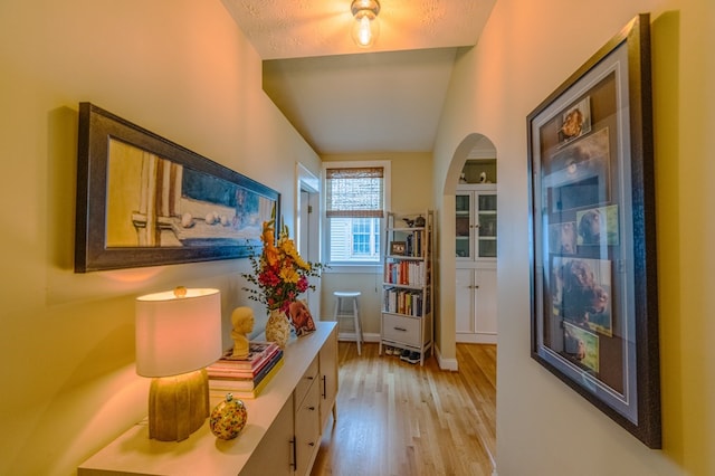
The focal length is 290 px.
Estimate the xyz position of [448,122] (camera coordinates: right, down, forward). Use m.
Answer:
(0.87, -1.10, 2.79)

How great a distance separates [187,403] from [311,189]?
297cm

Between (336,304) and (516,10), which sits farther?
(336,304)

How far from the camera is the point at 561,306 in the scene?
0.95 meters

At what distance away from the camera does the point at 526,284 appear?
1.23 m

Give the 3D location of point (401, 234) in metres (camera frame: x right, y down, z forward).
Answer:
(0.59, -0.05, 3.92)

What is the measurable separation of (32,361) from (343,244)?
11.3ft

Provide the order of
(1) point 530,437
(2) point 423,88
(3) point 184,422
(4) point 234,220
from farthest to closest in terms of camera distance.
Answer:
1. (2) point 423,88
2. (4) point 234,220
3. (1) point 530,437
4. (3) point 184,422

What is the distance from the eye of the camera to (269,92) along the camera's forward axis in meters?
2.88

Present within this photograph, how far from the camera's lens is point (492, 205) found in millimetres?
3875

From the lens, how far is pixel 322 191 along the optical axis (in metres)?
4.02

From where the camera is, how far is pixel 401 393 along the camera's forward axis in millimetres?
2631

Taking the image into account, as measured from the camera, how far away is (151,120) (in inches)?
42.5

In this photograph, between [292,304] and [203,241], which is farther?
[292,304]

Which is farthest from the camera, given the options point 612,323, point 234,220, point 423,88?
point 423,88

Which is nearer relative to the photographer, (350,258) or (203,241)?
(203,241)

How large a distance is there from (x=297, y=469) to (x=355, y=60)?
9.31 ft

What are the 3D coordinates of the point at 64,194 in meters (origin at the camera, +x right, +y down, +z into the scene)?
(-0.78, -0.11, 0.78)

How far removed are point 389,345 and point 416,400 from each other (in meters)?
1.08

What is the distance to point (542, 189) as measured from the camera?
1.06 m

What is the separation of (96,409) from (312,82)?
2769 mm

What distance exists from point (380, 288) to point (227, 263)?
2654mm

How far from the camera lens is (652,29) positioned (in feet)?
2.08
